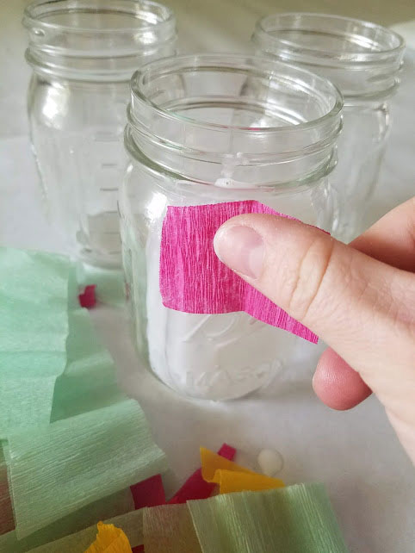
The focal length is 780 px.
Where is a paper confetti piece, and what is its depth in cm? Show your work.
Position in the image: (79, 462)
Opposite edges: (12, 494), (148, 429)
Size in pixels = √((148 − 12)² + (494 − 429)²) = 151 px
Physical size ≈ 5.4 cm
Distance from the camera = focal length × physical size / size in pixels = 780 × 5.4 / 151 = 27.9 cm
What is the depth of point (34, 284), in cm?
33.9
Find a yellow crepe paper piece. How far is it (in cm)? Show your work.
Position in the image: (233, 475)
Opposite edges: (201, 464), (281, 487)
Size in pixels = √((281 − 201)² + (487 − 464)²) = 83 px
Physical size ≈ 3.1 cm
Distance from the camera = focal length × physical size / size in pixels = 780 × 3.1 / 83 = 29.1 cm
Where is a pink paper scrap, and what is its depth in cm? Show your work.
Position in the image: (207, 270)
Opposite edges: (166, 214), (314, 343)
Size in pixels = √((314 − 166)² + (343 − 214)²) = 196 px
Physical size ≈ 6.9 cm
Distance from the camera = focal length × physical size / size in pixels = 780 × 6.9 / 196 = 27.5 cm
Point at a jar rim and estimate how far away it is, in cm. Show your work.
Position in the image: (230, 64)
Opposite edges: (132, 81), (342, 100)
Size in pixels = √((342 − 132)² + (100 − 81)²) = 211 px
Physical size ≈ 8.1 cm
Distance from the camera = focal length × physical size / size in pixels = 780 × 8.1 / 211 = 29.9 cm
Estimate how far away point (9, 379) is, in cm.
30.1
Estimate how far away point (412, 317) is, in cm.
23.7
